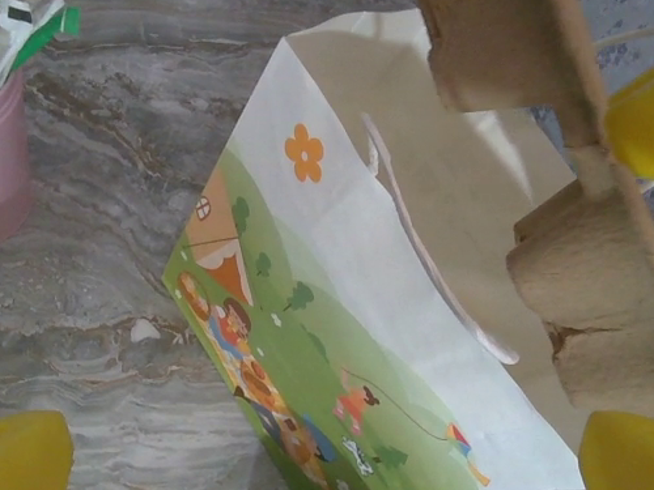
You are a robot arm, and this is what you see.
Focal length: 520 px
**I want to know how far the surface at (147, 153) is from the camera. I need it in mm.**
Close to 459 mm.

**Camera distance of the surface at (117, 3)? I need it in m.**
Roughly 0.514 m.

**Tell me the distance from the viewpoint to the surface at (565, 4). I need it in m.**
I'd say 0.128 m.

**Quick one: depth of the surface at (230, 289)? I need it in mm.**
I'd say 325 mm.

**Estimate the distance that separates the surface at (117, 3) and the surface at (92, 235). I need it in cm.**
They're about 26.2 cm apart.

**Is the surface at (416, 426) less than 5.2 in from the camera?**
no

